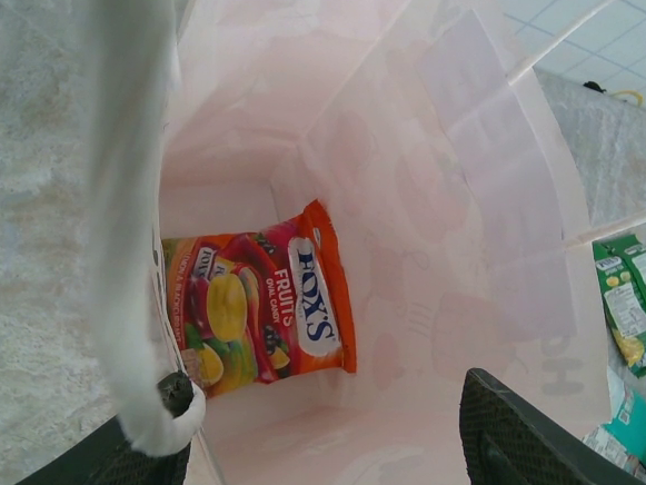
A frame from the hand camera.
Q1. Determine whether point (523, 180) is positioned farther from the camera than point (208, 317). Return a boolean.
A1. False

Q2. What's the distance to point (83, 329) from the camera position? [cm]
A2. 32.2

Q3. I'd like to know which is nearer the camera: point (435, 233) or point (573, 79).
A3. point (435, 233)

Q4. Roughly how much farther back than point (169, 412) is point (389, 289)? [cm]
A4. 21.4

